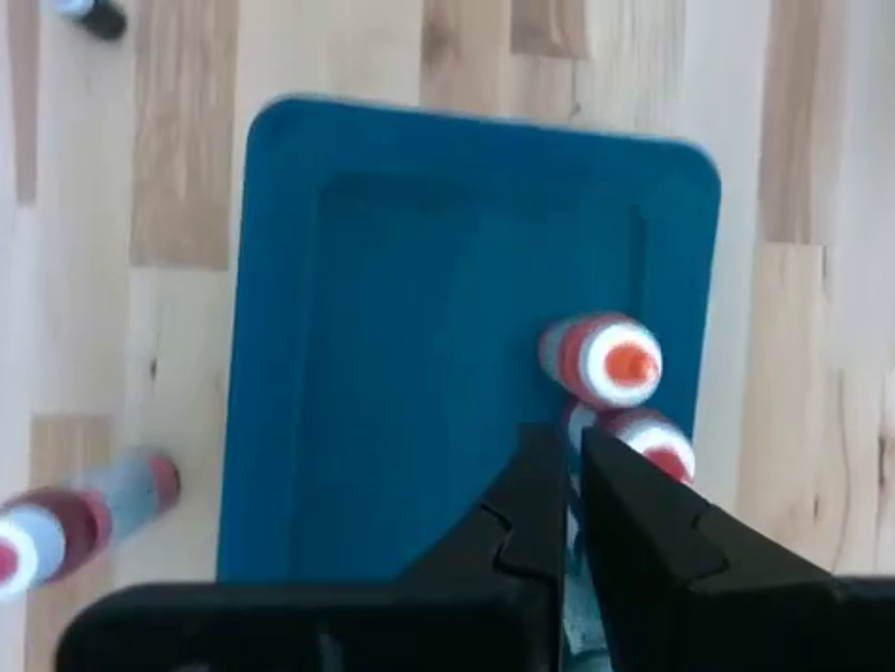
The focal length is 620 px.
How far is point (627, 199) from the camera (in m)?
0.303
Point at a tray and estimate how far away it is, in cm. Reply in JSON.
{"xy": [444, 229], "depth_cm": 30.6}
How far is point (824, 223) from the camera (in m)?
0.322
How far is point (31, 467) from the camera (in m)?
0.295
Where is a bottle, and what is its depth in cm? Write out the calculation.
Position in the image: (67, 520)
Endpoints: (30, 492), (66, 575)
Apparent size = sqrt((66 - 30)^2 + (575 - 492)^2) = 90 px
Real size ≈ 3.4 cm
Depth = focal length * real size / apparent size = 620 * 3.4 / 90 = 23.4 cm
